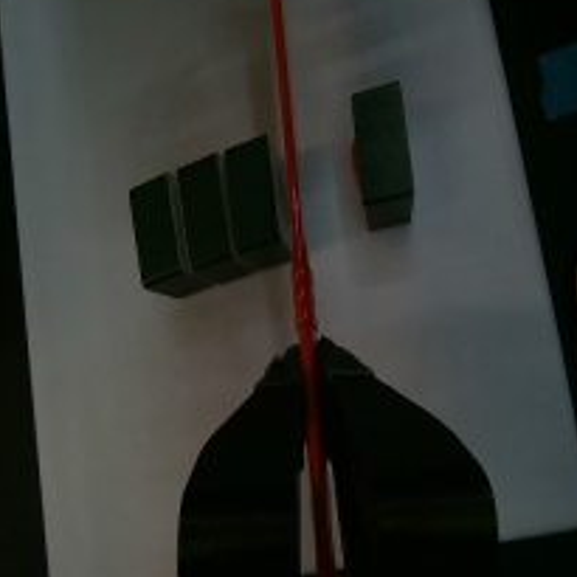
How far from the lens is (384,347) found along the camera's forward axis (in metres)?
0.218

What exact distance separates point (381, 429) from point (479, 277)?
14.5 cm

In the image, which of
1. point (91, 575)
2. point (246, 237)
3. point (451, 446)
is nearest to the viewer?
point (451, 446)

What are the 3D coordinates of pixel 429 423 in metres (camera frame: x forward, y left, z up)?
(0.088, -0.029, -0.021)

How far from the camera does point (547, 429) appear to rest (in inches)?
7.73

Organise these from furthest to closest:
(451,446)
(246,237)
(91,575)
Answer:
(91,575)
(246,237)
(451,446)

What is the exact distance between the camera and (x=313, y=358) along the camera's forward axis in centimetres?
12.3

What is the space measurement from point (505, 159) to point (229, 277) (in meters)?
0.143

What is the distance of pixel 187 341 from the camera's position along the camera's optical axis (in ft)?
0.796

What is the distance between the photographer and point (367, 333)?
0.220m

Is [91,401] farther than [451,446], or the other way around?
[91,401]

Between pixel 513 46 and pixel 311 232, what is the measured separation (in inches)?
4.72

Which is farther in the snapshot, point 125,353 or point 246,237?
point 125,353

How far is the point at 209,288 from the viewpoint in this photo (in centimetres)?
24.1

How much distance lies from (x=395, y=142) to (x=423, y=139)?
0.041 meters

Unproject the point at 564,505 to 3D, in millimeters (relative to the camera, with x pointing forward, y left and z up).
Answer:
(192, -124, -73)

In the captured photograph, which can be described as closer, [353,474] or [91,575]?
[353,474]

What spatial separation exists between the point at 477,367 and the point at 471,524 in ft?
0.488

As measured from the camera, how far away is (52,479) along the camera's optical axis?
0.254 metres

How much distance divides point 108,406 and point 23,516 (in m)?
0.075

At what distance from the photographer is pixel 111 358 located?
25.3 centimetres

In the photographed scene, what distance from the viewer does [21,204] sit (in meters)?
0.279

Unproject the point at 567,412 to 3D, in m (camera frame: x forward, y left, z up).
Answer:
(0.195, -0.126, -0.042)
